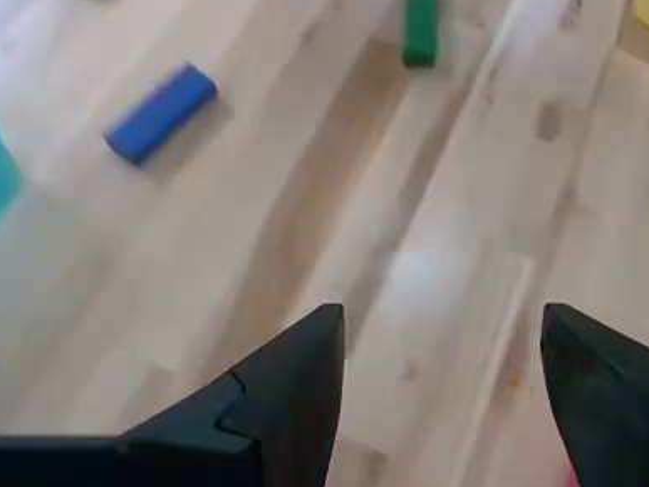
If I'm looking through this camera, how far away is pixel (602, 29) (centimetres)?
42.3
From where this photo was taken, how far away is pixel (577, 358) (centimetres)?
8.4
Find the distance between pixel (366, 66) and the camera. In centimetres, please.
40.2
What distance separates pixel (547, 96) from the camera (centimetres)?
39.9
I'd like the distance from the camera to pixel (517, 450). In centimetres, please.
31.4
